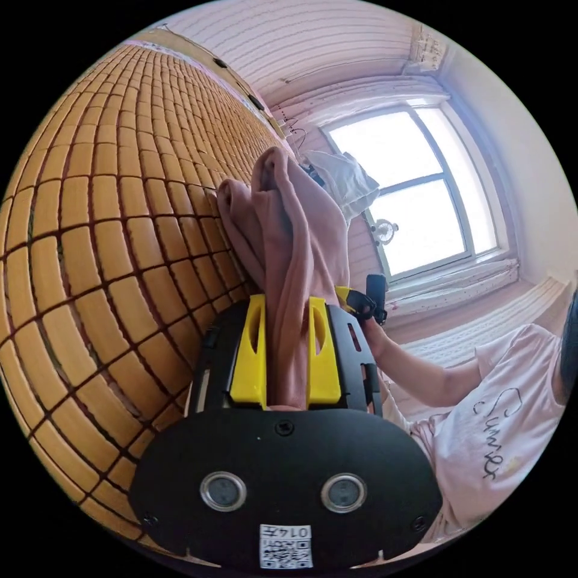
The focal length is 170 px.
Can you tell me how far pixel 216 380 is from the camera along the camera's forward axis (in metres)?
0.07

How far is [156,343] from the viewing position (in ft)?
0.28

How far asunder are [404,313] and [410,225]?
42.36 inches

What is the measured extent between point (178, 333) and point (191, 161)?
0.652 feet

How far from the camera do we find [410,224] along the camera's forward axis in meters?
1.67

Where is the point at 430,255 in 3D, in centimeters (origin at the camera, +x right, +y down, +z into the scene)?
(178.1, -51.4, 171.0)

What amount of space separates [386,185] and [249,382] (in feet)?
7.64

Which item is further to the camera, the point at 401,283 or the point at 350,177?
the point at 401,283

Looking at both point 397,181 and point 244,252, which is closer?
point 244,252

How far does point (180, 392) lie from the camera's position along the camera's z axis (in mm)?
87

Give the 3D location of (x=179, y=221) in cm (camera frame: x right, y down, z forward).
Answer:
(-9.9, -6.5, 12.2)

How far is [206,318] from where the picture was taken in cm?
12.8

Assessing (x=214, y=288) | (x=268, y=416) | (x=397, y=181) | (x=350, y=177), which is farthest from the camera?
(x=397, y=181)

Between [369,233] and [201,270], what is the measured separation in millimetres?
2023

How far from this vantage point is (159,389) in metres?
0.07

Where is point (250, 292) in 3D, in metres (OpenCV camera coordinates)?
(-0.046, -0.004, 0.191)

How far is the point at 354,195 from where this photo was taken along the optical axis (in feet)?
1.94

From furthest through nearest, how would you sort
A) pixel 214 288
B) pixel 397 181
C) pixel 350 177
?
pixel 397 181, pixel 350 177, pixel 214 288

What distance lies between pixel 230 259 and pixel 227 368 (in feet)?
0.45

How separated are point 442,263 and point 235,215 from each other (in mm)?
2504

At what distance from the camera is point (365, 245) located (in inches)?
71.76

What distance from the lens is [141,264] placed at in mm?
87

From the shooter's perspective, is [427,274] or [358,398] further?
[427,274]
